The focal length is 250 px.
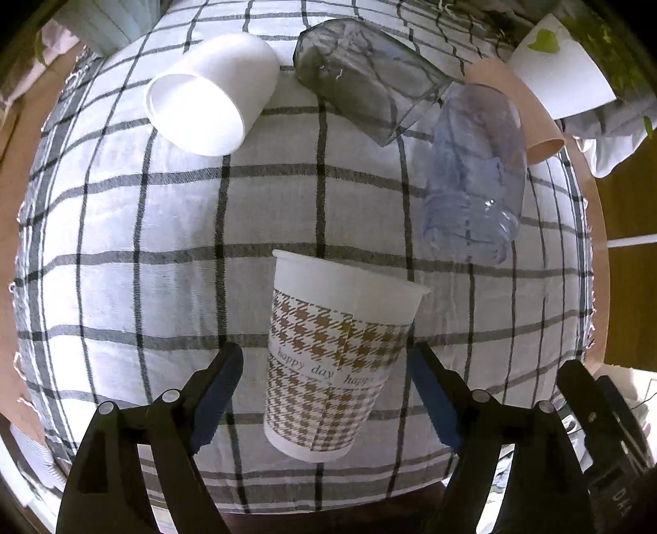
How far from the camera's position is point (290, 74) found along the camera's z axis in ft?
0.494

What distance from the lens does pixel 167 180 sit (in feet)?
0.441

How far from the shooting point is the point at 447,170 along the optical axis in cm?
12.4

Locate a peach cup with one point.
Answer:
(526, 119)

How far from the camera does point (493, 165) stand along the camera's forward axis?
0.369ft

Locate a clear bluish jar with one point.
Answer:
(476, 173)

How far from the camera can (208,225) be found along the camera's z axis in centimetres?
14.0

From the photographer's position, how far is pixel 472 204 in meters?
0.113

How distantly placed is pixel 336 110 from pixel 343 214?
0.083 meters

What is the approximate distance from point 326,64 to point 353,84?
0.076 ft

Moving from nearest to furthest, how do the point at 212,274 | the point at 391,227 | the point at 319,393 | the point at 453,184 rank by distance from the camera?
the point at 319,393 < the point at 453,184 < the point at 212,274 < the point at 391,227

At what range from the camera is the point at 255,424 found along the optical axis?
5.58 inches

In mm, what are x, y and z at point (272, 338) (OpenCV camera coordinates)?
(-22, 25, 103)

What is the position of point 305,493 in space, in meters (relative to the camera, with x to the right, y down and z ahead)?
(-0.016, 0.169, 0.145)

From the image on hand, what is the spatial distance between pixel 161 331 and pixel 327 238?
12.1cm

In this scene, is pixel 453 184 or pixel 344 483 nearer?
pixel 453 184

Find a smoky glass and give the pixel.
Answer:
(366, 78)

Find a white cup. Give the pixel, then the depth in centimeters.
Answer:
[210,95], 8.7 centimeters

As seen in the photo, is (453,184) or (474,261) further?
(474,261)

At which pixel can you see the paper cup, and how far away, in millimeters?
[335,366], 89 millimeters

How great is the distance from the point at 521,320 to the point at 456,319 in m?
0.090

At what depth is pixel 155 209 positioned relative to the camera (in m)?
0.133
